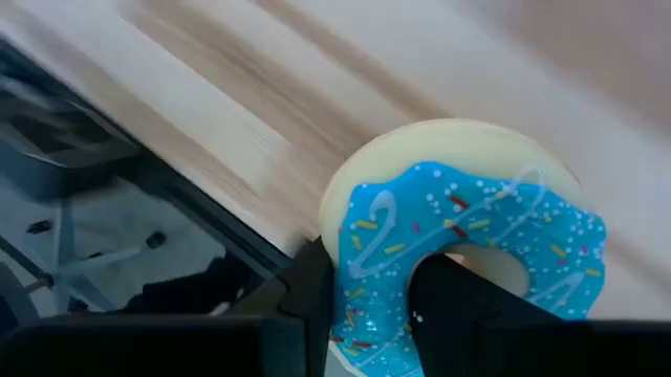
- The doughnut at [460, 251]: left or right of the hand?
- Right
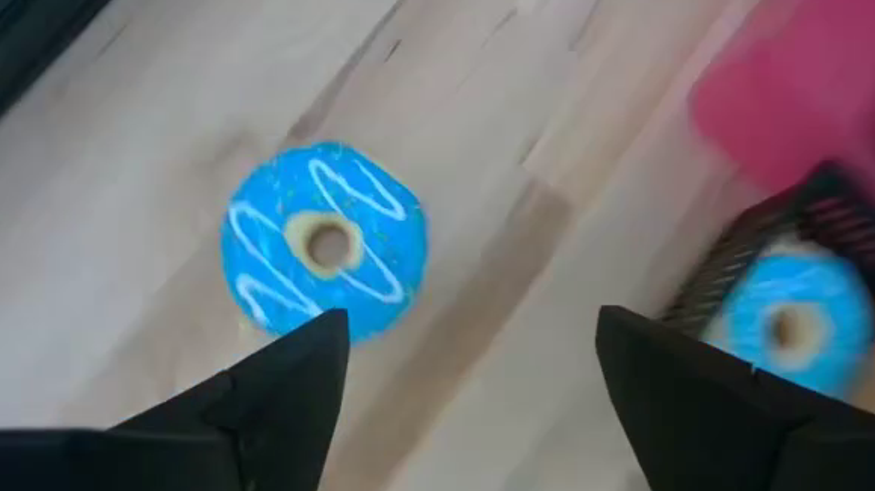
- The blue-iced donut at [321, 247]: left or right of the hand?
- Left
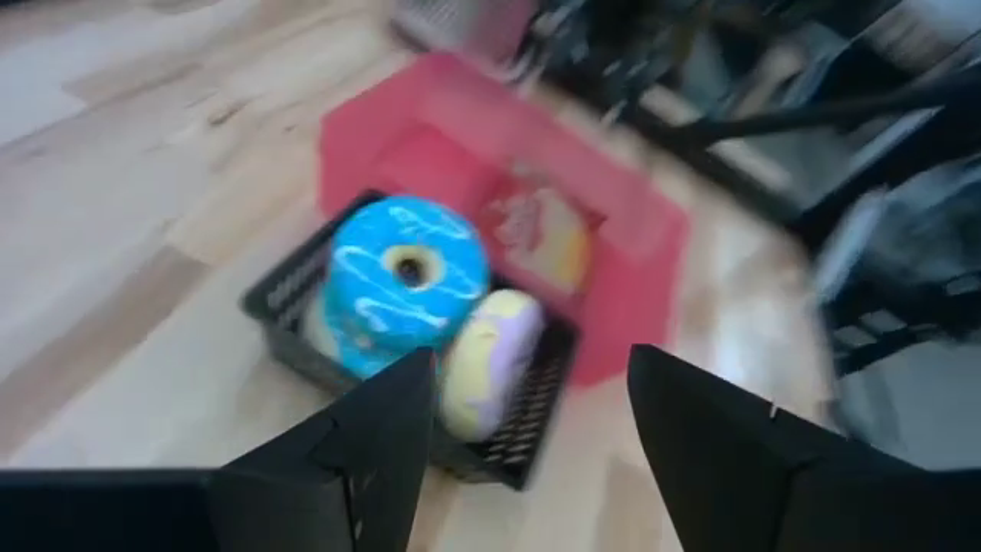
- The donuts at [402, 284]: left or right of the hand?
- Left
